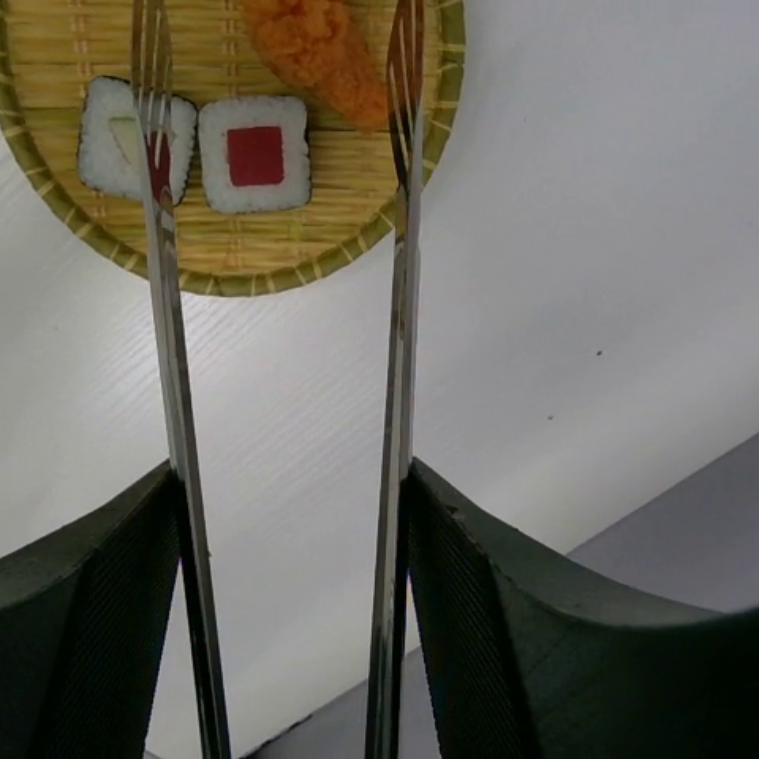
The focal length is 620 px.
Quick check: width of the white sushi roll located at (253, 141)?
41 millimetres

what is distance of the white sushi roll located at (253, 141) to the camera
232 millimetres

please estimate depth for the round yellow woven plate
226 millimetres

